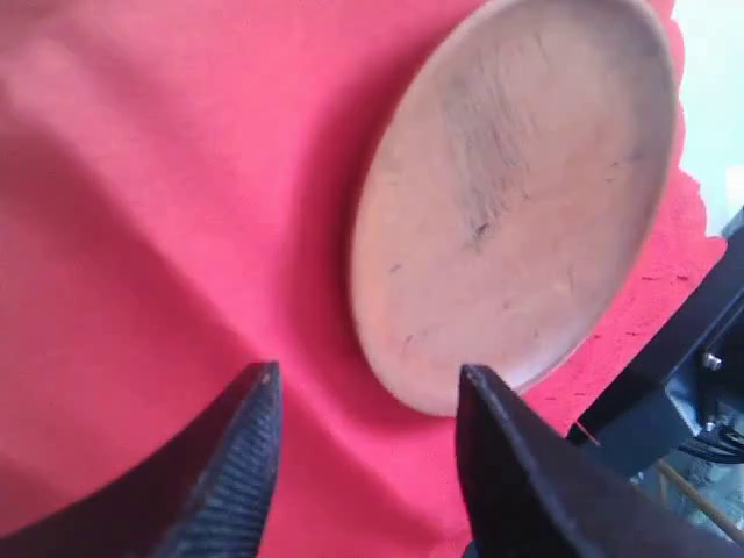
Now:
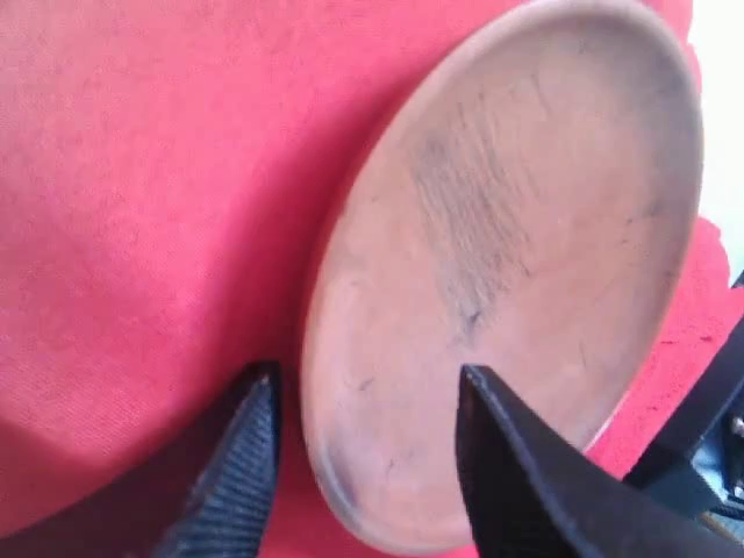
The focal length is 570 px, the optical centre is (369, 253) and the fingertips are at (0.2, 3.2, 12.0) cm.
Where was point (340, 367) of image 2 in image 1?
[378, 251]
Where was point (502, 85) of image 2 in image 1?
[513, 39]
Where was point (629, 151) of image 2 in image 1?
[614, 99]
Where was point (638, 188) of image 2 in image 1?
[624, 135]
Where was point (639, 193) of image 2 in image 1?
[625, 139]
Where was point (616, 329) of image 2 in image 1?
[598, 253]
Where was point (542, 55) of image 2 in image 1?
[544, 17]
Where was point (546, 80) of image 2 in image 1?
[548, 38]
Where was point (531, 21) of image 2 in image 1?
out of view
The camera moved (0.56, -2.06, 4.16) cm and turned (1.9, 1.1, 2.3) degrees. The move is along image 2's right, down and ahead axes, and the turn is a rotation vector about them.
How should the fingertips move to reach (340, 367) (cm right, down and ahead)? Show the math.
In image 1: (378, 251)
Lens distortion: small
Without the rotation = (378, 251) rotated by (-1.9, -1.1, -2.3) degrees = (367, 270)
Shift in y = 270 - 367 = -97 px
Pixels from centre = 270 - 253 = 17 px
Depth = (focal length × move down - pixels from centre × move ahead) / shift = (570 × (-2.06) - 17 × 4.16) / (-97) = (-1174.2 - 70.72) / (-97) = -1244.92 / (-97) = 12.8 cm
Right of the camera = (x - centre x) × depth / focal length = (340 - 369) × 12.8 / 570 = -0.7 cm
Down from the camera = (y - centre y) × depth / focal length = (367 - 253) × 12.8 / 570 = 2.6 cm
From the fingertips = (right, down, depth) - fingertips = (-0.7, 2.6, 12.8) - (0.2, 3.2, 12.0) = (-0.9, -0.6, 0.8) cm
Would closing now pinch that exact spot? maybe
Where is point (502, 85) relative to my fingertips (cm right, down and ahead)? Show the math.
In image 1: (513, 39)
Lens distortion: small, but there's too little parallax to triangulate reliably
Estimated depth ≈ 12.5 cm
Right of the camera = (x - centre x) × depth / focal length = (502 - 369) × 12.5 / 570 = 2.9 cm
Down from the camera = (y - centre y) × depth / focal length = (85 - 253) × 12.5 / 570 = -3.7 cm
From the fingertips = (right, down, depth) - fingertips = (2.9, -3.7, 12.5) - (0.2, 3.2, 12.0) = (2.7, -6.9, 0.5) cm
Would closing now pinch that exact spot? no
